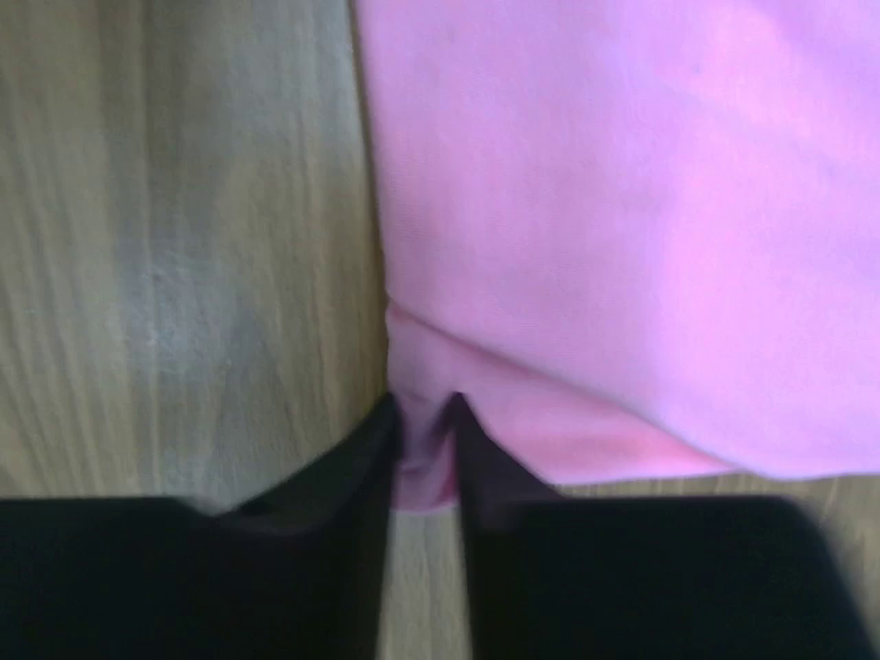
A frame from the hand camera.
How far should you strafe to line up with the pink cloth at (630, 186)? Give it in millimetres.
54 right
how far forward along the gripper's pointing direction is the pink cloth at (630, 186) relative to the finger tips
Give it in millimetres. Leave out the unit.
39
